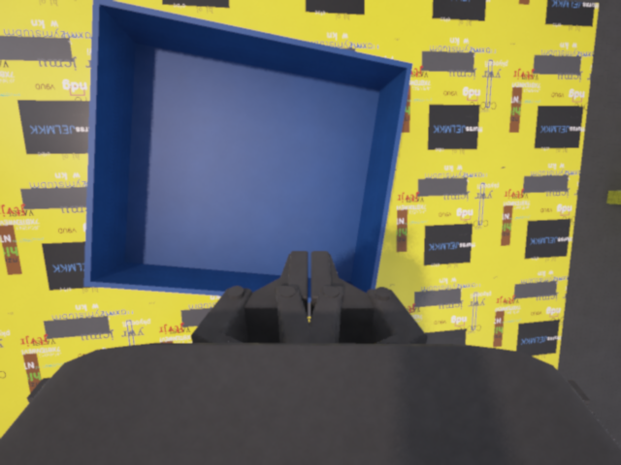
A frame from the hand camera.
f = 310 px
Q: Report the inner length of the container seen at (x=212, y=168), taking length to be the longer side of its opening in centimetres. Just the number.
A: 32.4
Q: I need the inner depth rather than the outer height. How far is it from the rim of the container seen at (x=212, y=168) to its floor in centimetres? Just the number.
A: 8.7
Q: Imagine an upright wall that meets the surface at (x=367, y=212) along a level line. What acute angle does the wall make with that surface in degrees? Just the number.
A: 0
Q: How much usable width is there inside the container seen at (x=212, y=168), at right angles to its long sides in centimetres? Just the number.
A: 28.4
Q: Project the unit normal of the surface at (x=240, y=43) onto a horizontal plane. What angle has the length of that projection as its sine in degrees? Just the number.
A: 90
